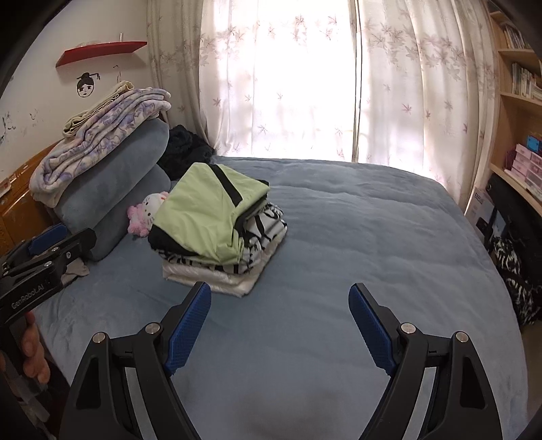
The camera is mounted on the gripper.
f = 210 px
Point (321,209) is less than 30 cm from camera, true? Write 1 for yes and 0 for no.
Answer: 0
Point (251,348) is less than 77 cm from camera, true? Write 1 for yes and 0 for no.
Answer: 1
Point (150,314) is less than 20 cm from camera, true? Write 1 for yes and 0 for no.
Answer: 0
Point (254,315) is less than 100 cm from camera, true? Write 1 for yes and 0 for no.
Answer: 1
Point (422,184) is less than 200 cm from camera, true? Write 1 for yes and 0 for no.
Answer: 1
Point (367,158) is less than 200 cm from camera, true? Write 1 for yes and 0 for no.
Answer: 1
